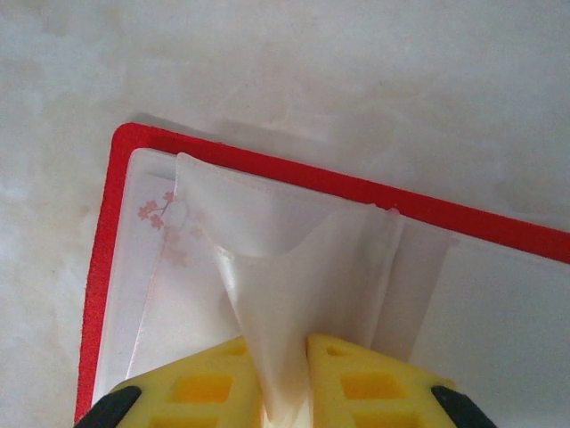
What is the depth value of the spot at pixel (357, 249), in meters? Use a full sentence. Measured from the camera, the spot at pixel (357, 249) is 0.088 meters away.
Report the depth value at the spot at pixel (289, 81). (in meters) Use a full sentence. Seen from the camera, the spot at pixel (289, 81) lies at a depth of 0.091 meters.
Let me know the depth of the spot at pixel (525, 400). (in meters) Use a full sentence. The spot at pixel (525, 400) appears at a camera distance of 0.088 meters.
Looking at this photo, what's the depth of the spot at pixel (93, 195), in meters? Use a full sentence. The distance between the lens and the spot at pixel (93, 195) is 0.108 meters.
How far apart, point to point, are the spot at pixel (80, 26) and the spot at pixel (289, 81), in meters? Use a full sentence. From the spot at pixel (80, 26) to the spot at pixel (289, 81) it is 0.065 meters.
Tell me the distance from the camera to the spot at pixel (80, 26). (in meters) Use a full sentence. Relative to the camera, the spot at pixel (80, 26) sits at a depth of 0.101 meters.
